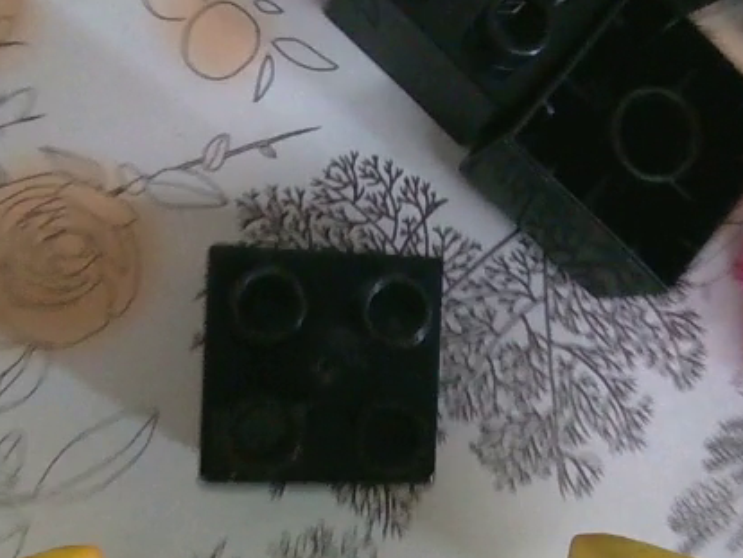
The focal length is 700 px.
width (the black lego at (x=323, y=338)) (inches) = 1.2
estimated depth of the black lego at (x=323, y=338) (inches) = 3.6
